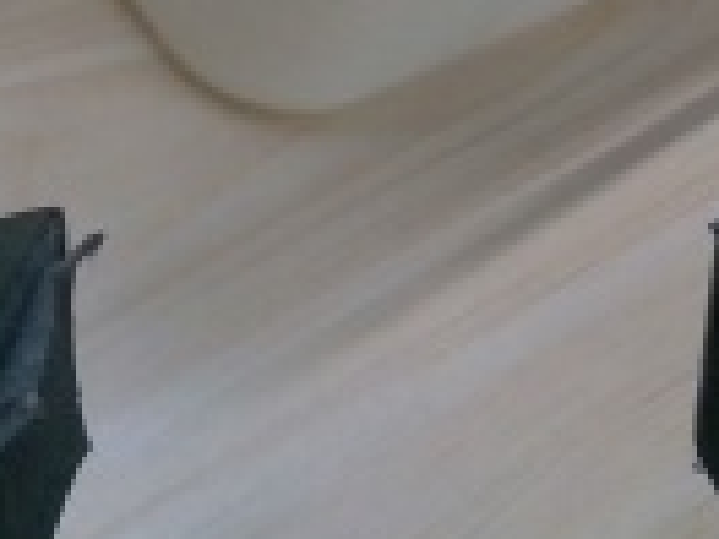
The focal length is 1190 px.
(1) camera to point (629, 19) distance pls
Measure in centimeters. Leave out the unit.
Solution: 26.1
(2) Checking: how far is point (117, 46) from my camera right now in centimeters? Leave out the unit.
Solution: 20.8
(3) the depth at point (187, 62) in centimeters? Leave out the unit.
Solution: 20.3
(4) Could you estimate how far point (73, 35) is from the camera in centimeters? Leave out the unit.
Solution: 20.6
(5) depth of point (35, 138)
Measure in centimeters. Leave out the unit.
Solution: 19.2
